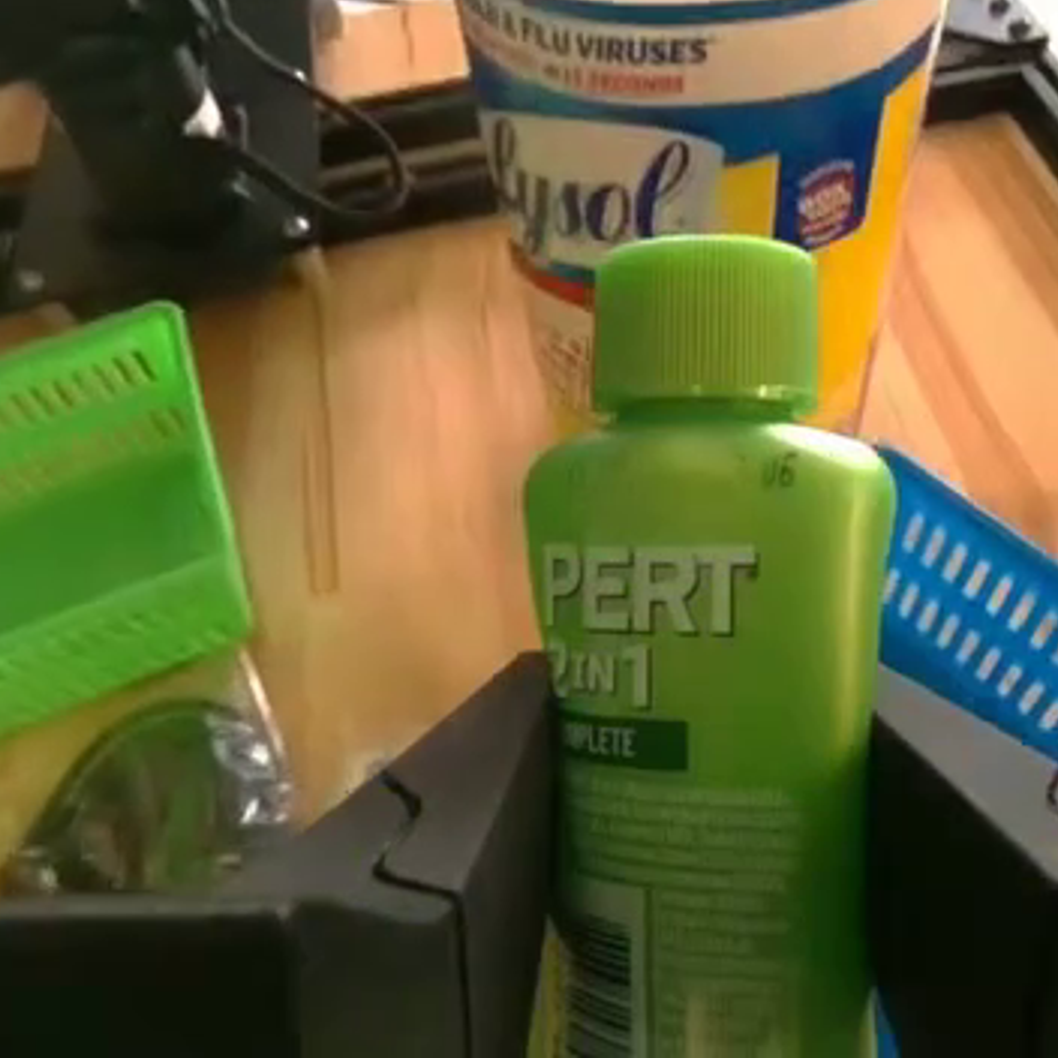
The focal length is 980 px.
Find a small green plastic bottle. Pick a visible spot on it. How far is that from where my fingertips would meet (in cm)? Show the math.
Where the fingertips would meet: pixel (700, 683), depth ≈ 10.9 cm
Small green plastic bottle: pixel (701, 638), depth ≈ 8.2 cm
Ahead = object depth − fingertip depth = 8.2 − 10.9 = -2.7 cm
Right of the fingertips ≈ -0.2 cm
Down from the fingertips ≈ -0.8 cm
Total distance = √(ahead² + right² + down²) = √((-2.7)² + (-0.2)² + (-0.8)²) = 2.8 cm
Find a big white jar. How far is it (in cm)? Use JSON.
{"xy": [701, 112], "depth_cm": 16.8}
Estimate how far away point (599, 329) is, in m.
0.092
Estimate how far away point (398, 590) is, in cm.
30.9
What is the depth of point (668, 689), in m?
0.083
